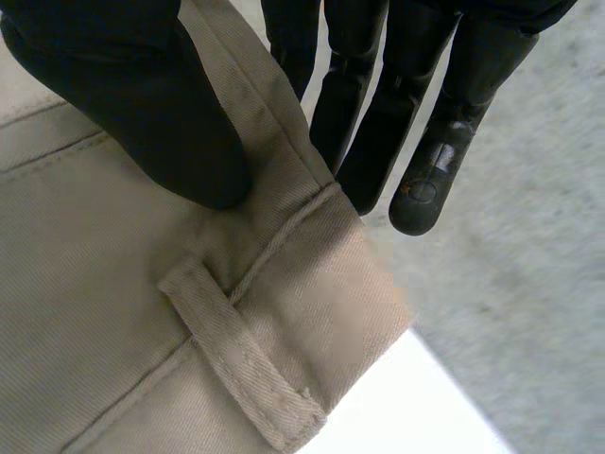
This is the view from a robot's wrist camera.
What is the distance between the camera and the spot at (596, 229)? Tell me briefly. About 47.7 cm.
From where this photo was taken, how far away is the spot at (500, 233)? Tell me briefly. 52.0 cm, roughly.
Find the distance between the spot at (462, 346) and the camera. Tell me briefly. 55.9 cm from the camera.
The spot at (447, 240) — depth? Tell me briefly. That's 54.9 cm.
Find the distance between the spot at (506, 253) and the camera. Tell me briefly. Looks like 52.0 cm.
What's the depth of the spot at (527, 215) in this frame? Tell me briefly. I'd estimate 50.5 cm.
